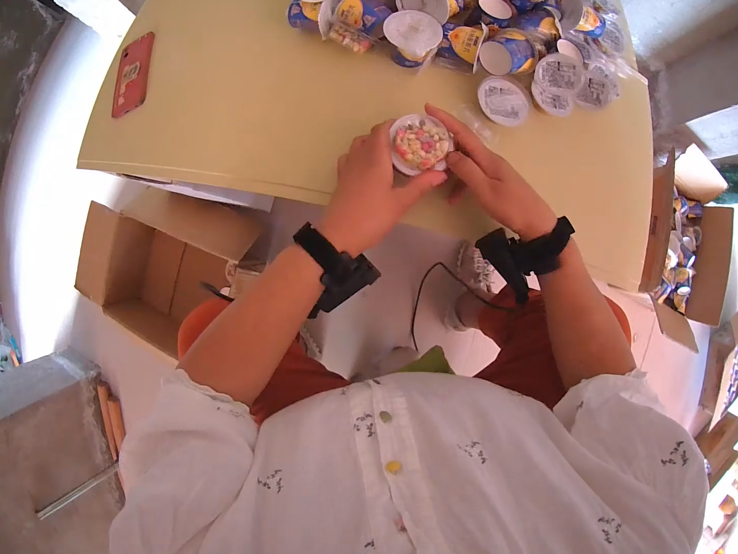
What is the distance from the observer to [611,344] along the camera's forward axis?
0.238 m

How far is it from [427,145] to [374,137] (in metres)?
0.054

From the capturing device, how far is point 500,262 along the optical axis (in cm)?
32.2

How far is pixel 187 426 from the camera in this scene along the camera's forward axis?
20.3 centimetres

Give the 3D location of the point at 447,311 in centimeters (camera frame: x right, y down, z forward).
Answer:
(19.4, 8.6, 76.1)

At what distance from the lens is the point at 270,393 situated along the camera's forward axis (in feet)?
1.177

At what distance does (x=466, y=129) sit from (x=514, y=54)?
0.135 metres

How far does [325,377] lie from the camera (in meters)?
0.458

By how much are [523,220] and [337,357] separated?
62.1 centimetres

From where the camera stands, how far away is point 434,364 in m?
0.497

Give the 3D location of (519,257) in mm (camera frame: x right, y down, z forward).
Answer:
(157, -21, 302)

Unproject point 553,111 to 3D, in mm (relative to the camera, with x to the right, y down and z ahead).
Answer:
(245, -220, 325)

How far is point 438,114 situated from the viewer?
0.281 meters

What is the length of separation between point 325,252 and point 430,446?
0.609 ft

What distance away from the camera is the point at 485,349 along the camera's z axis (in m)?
0.778

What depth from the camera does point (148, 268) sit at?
70.8 centimetres
